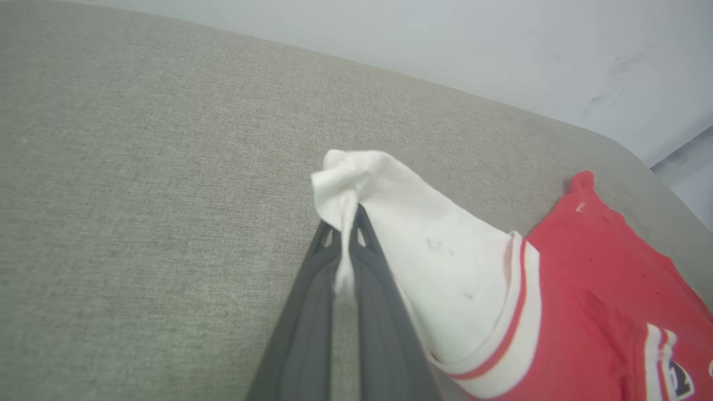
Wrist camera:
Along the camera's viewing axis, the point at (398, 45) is 0.552 metres out.
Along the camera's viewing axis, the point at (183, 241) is 0.157 metres out.
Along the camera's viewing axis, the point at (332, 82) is 0.326 metres out.
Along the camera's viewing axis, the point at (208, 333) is 0.134 metres out.
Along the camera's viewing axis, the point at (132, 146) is 0.189 metres out.
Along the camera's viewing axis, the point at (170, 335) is 0.129 metres out.
